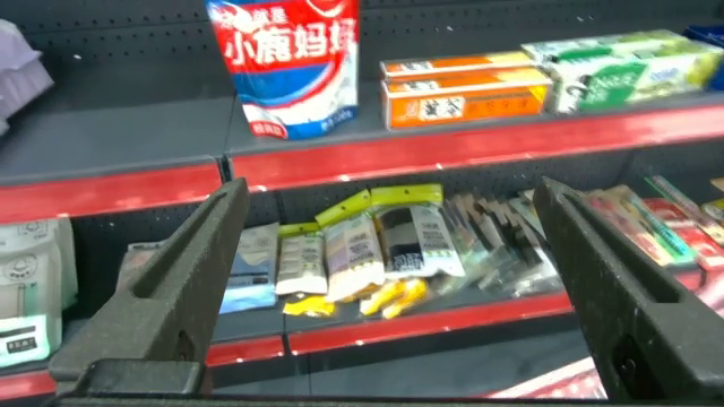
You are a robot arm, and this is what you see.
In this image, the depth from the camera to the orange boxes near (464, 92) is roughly 40 centimeters.
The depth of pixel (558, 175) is 95 centimeters.
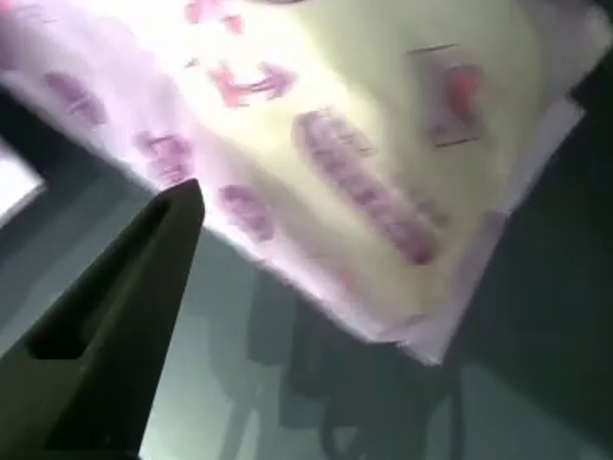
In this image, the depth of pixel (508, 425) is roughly 20 centimeters.
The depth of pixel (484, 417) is 20 centimeters.
